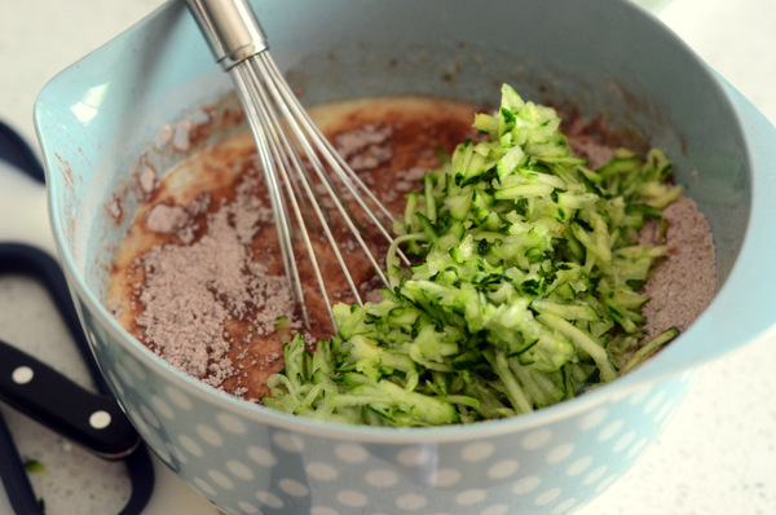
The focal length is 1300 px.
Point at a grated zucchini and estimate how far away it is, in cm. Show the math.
Location: (497, 287)
Opposite edges: (307, 416), (664, 155)
Apparent span = sqrt((664 - 307)^2 + (416 - 155)^2) = 442 px
True span: about 13.6 cm
Depth = focal length * true span / apparent span = 1300 * 13.6 / 442 = 40.0 cm
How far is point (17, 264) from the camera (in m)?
0.472
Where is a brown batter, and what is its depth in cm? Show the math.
Location: (237, 259)
Opposite edges: (113, 274), (687, 202)
Apparent span = sqrt((687 - 113)^2 + (274 - 202)^2) = 578 px
True span: about 20.3 cm
Depth = focal length * true span / apparent span = 1300 * 20.3 / 578 = 45.7 cm
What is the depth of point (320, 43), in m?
0.495
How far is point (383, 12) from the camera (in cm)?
48.8
